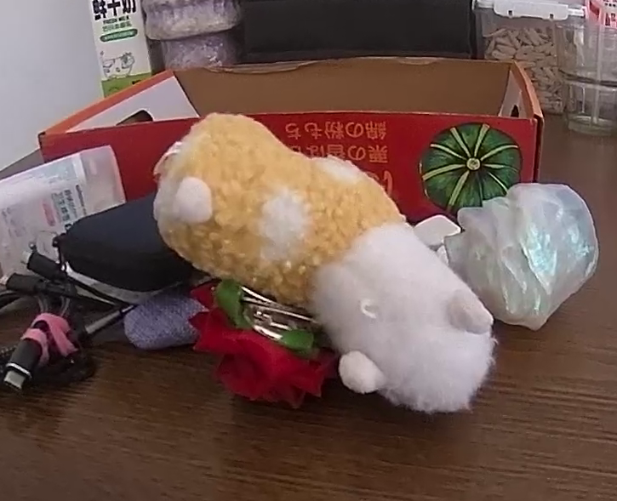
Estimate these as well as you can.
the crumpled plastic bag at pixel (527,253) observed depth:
25.0 centimeters
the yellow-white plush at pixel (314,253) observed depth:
22.4 centimeters
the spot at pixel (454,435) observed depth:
21.7 centimeters
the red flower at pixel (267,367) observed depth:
21.9 centimeters
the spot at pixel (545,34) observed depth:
61.6 centimeters
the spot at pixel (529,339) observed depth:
26.9 centimeters
